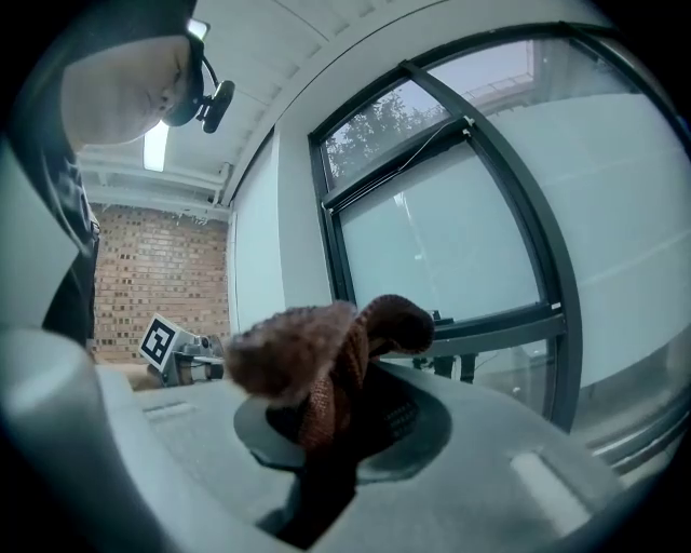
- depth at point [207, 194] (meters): 1.275
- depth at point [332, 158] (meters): 0.976
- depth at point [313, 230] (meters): 0.867
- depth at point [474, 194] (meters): 0.528
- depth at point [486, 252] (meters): 0.504
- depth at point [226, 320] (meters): 1.343
